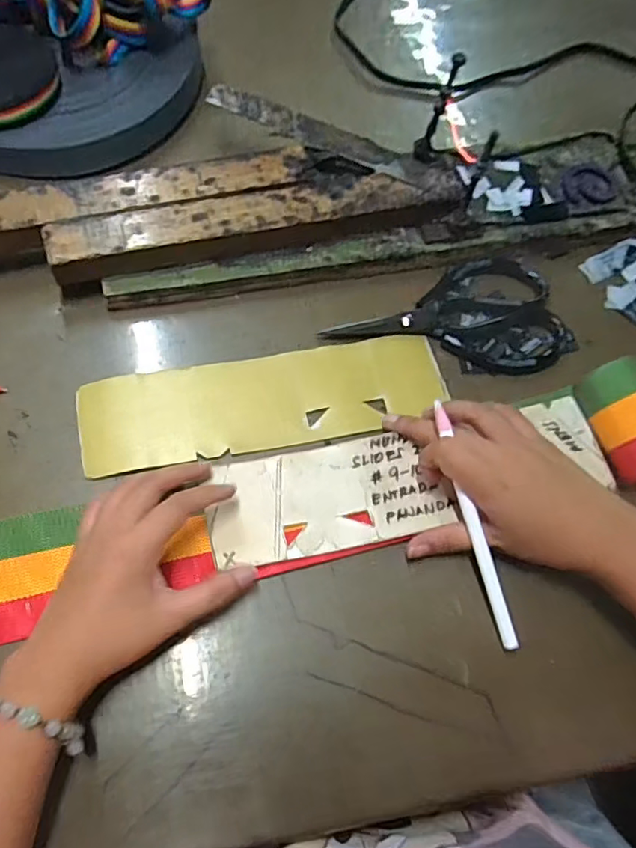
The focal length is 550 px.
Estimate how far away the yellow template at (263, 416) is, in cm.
41.0
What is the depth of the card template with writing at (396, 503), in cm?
38.6
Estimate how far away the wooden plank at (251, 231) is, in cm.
42.0
